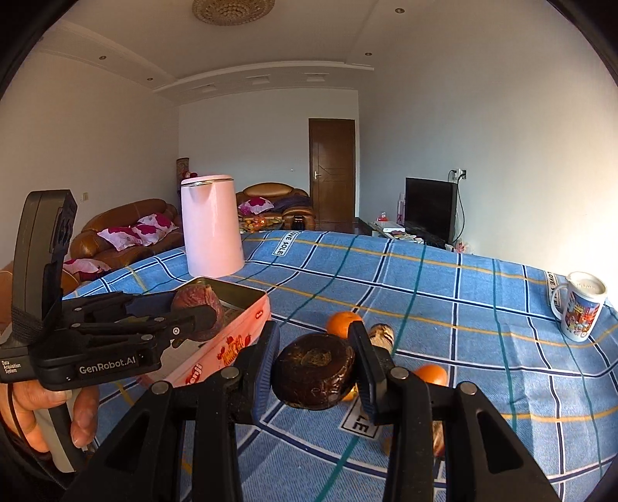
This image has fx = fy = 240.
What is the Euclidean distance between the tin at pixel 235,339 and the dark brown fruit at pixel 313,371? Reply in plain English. 203mm or so.
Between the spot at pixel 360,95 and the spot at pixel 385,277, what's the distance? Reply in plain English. Roughly 4581mm in a straight line.
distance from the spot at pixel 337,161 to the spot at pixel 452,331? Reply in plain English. roughly 4489mm
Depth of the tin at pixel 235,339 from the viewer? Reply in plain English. 261mm or so.
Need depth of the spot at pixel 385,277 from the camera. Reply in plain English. Maybe 433mm.
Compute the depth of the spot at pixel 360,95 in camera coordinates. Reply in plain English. Close to 3573mm.
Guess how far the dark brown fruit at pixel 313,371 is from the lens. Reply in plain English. Close to 85mm.
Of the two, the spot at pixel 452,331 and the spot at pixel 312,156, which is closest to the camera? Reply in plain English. That's the spot at pixel 452,331.
